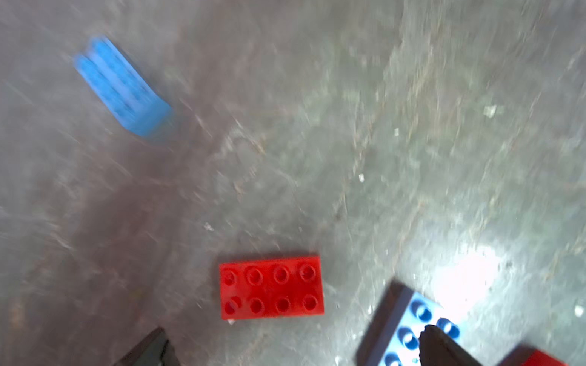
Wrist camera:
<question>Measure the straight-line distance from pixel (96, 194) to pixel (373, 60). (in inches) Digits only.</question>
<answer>9.0</answer>
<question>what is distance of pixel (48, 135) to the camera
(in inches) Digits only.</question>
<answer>8.2</answer>
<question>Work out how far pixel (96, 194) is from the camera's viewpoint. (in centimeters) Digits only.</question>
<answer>19.7</answer>
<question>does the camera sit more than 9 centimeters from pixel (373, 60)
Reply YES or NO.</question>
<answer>YES</answer>
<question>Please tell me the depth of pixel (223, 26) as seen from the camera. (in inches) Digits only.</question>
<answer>8.1</answer>
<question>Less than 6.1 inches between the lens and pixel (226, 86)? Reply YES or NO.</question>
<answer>NO</answer>
